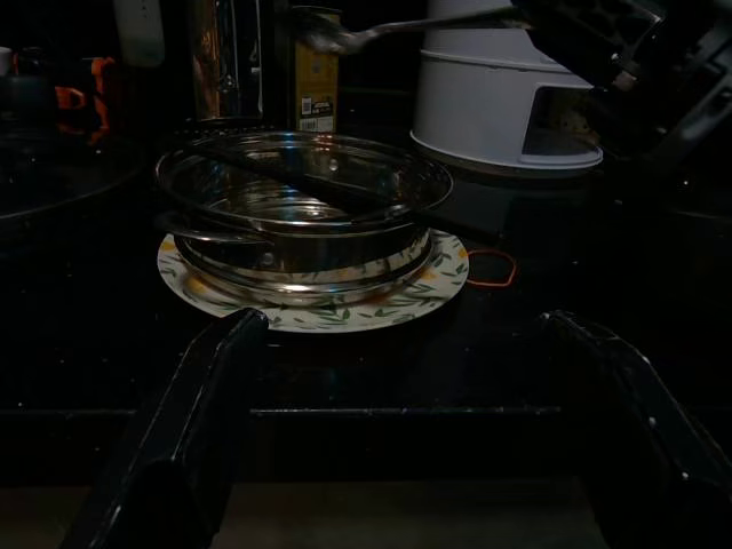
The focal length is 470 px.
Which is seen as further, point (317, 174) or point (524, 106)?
point (524, 106)

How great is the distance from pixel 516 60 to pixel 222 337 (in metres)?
0.461

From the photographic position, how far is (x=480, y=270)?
0.300m

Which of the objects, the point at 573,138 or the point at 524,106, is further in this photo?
the point at 573,138

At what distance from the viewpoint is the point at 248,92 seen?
17.32 inches

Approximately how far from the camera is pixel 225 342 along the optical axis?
0.086 m

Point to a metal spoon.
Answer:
(344, 34)

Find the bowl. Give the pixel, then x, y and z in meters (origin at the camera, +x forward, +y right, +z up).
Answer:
[302,211], at (0.302, -0.044, 0.039)

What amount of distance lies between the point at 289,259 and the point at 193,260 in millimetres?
57

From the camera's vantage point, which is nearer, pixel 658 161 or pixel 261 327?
pixel 261 327

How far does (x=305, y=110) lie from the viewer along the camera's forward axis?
1.846ft

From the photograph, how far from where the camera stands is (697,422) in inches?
2.77

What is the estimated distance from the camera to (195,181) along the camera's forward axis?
0.272 meters

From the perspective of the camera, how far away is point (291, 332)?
0.215 m

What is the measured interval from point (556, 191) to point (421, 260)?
0.261m

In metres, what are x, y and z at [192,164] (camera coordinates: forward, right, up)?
(0.274, -0.105, 0.063)

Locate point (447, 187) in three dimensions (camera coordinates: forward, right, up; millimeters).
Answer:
(274, 46, 49)

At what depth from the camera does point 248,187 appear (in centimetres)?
29.9

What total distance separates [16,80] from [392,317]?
400 mm
